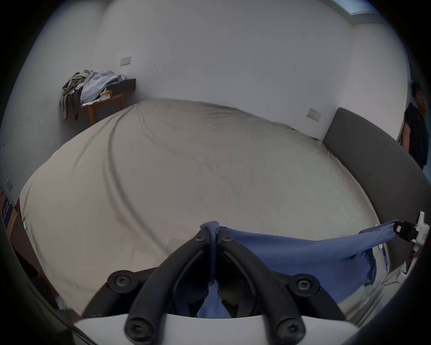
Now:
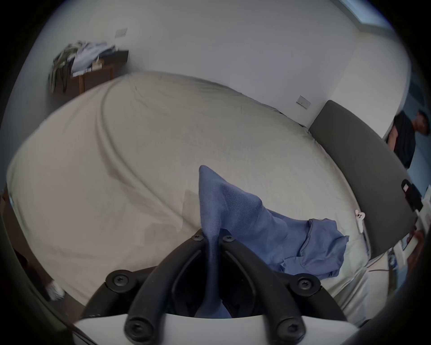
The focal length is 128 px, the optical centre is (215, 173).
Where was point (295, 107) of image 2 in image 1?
[306, 121]
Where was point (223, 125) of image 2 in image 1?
[234, 156]
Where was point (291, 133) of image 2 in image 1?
[305, 151]
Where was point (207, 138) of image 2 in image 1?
[217, 176]
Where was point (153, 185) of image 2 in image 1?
[161, 235]
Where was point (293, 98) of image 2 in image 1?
[303, 111]
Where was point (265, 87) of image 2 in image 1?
[273, 105]
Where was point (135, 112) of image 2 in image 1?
[143, 149]
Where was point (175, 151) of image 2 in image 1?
[183, 195]
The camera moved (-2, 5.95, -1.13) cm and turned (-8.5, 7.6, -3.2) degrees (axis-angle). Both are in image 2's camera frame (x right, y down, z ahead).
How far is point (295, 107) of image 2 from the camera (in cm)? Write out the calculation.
In image 1: (306, 121)
Lens distortion: too large to triangulate
Depth by eye ≈ 112.0 cm
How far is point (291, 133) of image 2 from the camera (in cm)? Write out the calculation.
In image 1: (305, 151)
Lens distortion: too large to triangulate
Depth by eye ≈ 79.3 cm
